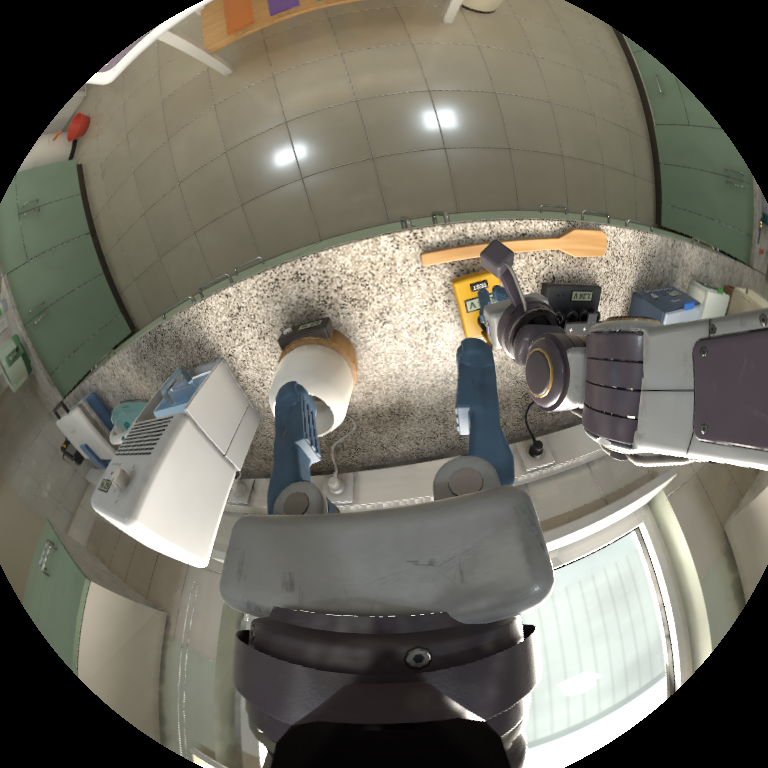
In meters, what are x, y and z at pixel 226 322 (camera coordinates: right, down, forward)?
(-0.302, -0.118, 0.416)

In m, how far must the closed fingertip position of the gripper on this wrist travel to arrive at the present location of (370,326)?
0.330

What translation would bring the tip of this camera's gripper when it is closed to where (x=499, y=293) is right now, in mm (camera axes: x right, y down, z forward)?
(156, -117, 180)

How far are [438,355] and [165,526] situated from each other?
550 mm

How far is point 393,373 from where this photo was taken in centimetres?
50.1

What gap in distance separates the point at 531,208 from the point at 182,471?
161.1 cm

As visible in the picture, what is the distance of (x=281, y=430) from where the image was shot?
0.335ft

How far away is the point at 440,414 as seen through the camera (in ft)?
1.887

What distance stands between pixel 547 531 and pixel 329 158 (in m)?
1.500

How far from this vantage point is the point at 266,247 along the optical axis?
105.9 centimetres

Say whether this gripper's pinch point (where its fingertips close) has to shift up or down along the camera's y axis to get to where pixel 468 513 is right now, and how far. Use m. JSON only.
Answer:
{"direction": "down", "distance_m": 0.027}

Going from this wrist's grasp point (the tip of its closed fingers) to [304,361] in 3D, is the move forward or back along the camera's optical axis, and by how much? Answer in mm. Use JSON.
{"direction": "forward", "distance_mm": 227}

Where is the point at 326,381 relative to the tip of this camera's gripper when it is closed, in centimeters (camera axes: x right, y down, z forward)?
(-7.6, 0.0, 21.7)

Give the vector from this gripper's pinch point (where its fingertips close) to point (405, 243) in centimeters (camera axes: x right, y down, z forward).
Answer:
(3.4, -21.1, 22.6)

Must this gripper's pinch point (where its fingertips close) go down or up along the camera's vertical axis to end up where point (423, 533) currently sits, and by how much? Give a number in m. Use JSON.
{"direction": "down", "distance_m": 0.031}

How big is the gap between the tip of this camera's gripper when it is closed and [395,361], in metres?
0.363

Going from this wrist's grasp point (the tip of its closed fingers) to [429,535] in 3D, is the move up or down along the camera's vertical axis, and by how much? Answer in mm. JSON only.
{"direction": "down", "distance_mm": 31}

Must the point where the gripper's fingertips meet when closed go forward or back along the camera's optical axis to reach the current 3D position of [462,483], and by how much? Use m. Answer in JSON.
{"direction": "back", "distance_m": 0.062}

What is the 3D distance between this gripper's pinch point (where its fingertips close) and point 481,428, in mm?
60

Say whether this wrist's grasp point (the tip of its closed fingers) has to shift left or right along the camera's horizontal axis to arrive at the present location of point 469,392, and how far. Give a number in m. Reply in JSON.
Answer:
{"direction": "right", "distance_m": 0.032}
